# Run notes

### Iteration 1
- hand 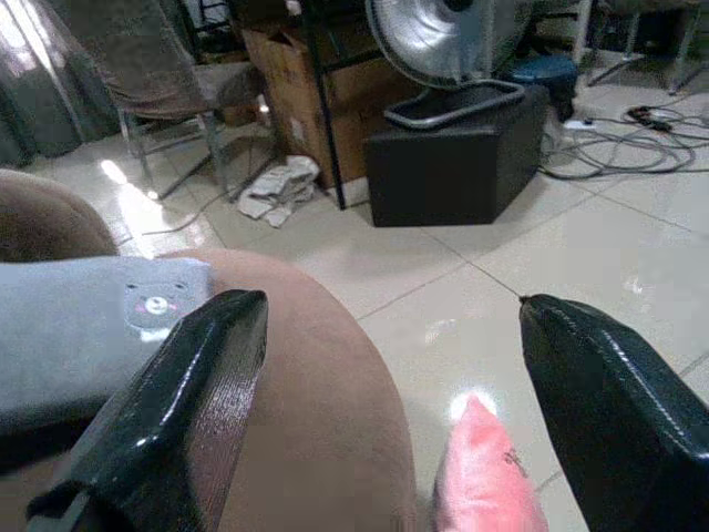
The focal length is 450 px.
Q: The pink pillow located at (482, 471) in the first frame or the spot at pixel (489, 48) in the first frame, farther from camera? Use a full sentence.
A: Ranking the pink pillow located at (482, 471) in the first frame and the spot at pixel (489, 48) in the first frame by depth, the farther comes out as the spot at pixel (489, 48) in the first frame.
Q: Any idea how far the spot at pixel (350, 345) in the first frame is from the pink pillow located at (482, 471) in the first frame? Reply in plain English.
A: Straight-line distance, the spot at pixel (350, 345) in the first frame to the pink pillow located at (482, 471) in the first frame: 22.0 cm.

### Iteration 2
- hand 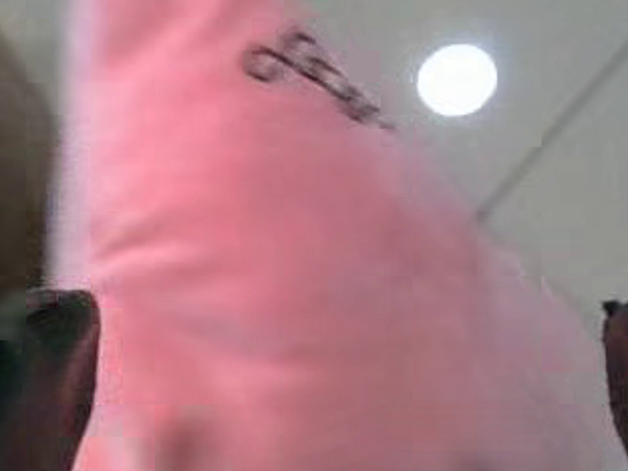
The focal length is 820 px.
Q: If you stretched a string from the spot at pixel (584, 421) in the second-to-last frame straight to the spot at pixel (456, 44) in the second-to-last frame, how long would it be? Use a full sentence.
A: The spot at pixel (584, 421) in the second-to-last frame and the spot at pixel (456, 44) in the second-to-last frame are 129.6 cm apart.
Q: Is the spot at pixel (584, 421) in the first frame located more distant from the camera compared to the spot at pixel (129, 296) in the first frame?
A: no
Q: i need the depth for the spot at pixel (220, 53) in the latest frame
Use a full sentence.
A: The spot at pixel (220, 53) in the latest frame has a depth from the camera of 20.7 cm.
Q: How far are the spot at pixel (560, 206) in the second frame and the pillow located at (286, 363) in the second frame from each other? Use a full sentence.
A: A string stretched from the spot at pixel (560, 206) in the second frame to the pillow located at (286, 363) in the second frame would measure 39.6 cm.
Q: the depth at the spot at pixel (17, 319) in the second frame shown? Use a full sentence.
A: Seen from the camera, the spot at pixel (17, 319) in the second frame shown lies at a depth of 8.7 cm.
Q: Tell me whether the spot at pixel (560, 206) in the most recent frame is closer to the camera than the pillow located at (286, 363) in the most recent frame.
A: no
